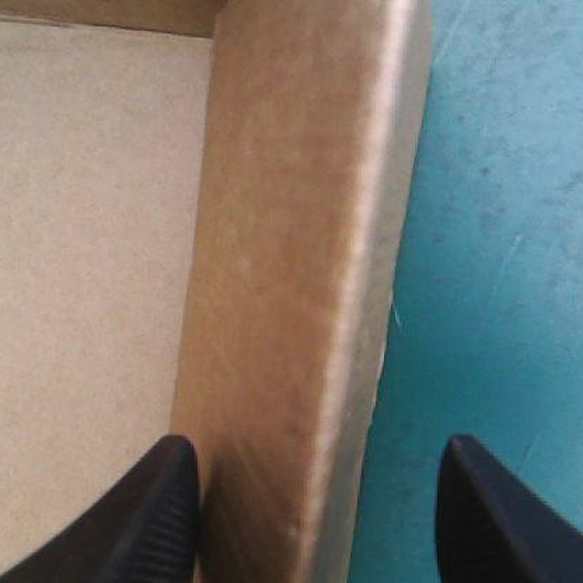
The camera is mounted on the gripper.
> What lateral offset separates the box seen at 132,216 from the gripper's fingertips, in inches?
left: 2.0 inches
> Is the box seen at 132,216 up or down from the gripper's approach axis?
up
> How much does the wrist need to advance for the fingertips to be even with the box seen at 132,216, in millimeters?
87 millimeters
